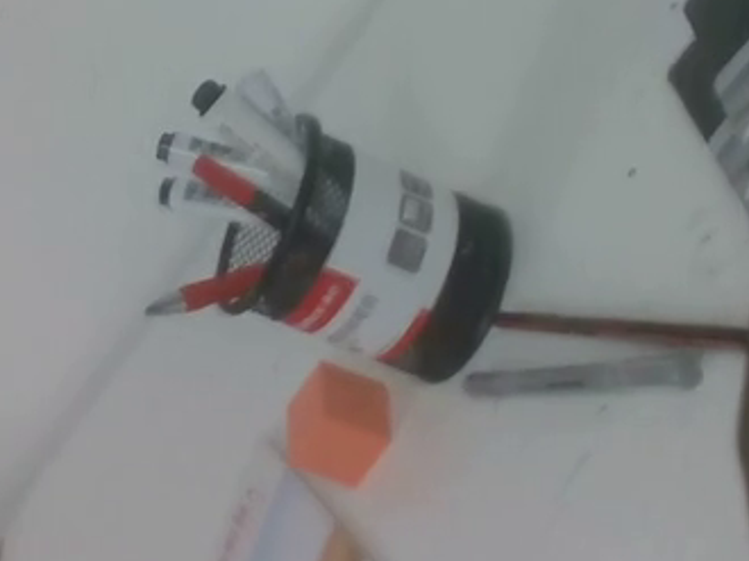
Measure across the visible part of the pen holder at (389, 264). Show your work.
Actual span ≈ 10.1 cm
Edges: (286, 223), (492, 323)
Span in pixels = √((492 − 286)² + (323 − 223)²) = 229 px
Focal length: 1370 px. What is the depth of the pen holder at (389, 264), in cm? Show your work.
Distance from the camera = focal length × actual span ÷ span in pixels = 1370 × 10.1 ÷ 229 = 60.4 cm
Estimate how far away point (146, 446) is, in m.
0.992
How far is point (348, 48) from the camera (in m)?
0.949
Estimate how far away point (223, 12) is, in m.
0.943
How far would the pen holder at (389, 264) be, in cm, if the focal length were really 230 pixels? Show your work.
Distance from the camera = focal length × actual span ÷ span in pixels = 230 × 10.1 ÷ 229 = 10.1 cm
